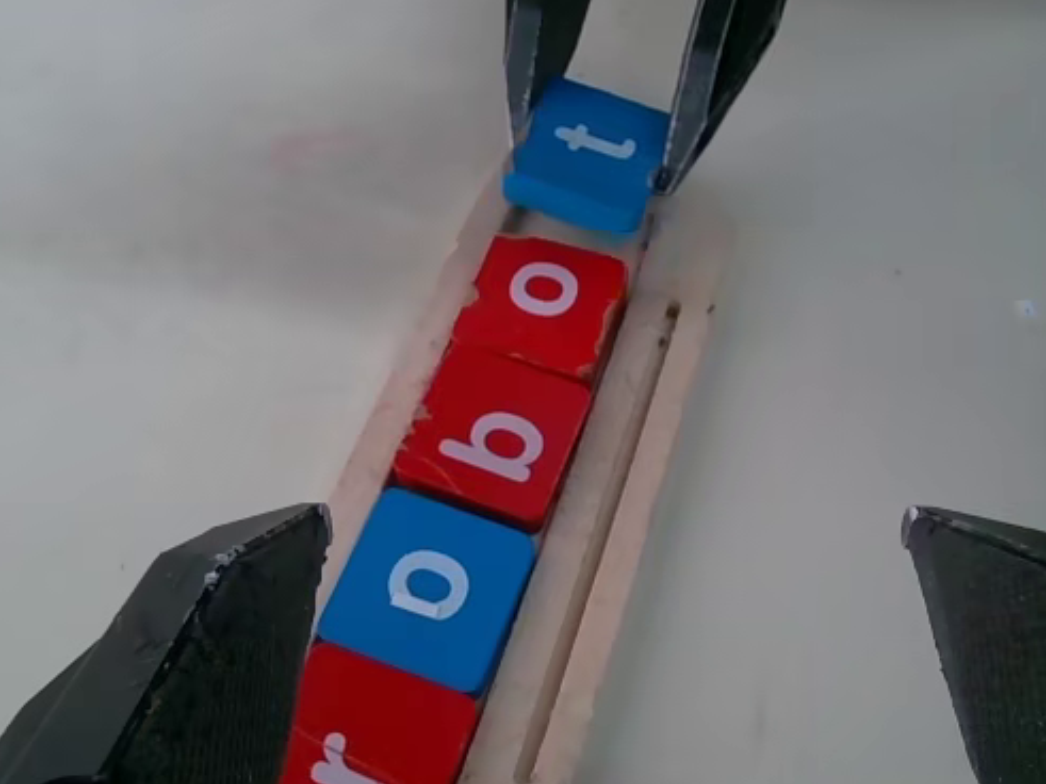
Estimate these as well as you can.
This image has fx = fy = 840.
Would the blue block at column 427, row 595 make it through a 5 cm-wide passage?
Yes.
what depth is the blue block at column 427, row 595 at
About 14.8 cm from the camera.
